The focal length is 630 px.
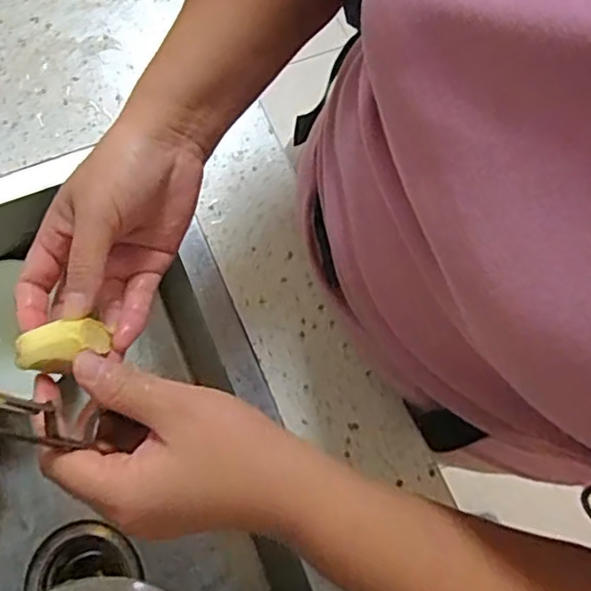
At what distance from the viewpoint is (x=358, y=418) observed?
1.701ft

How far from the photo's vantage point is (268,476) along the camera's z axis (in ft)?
0.97

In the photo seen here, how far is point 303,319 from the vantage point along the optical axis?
0.52 meters

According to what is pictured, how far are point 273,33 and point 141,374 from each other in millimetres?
195

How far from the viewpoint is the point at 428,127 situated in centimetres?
24.8

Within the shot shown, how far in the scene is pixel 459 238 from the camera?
0.25 metres

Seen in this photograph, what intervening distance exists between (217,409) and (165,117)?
0.15 m

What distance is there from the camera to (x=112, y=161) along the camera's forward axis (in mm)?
308

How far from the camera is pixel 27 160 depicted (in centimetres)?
50.5

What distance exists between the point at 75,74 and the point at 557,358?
1.524 ft

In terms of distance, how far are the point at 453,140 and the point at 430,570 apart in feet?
0.56

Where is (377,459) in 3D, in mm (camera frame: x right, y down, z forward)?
(51, 113, 515)

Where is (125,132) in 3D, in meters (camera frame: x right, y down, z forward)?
(-0.091, -0.086, 0.313)

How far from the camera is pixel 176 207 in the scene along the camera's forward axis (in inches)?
13.10

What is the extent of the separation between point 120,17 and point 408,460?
1.478 feet

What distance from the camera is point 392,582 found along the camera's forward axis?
29.7 centimetres

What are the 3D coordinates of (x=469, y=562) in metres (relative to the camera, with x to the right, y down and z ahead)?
(0.062, 0.101, 0.294)
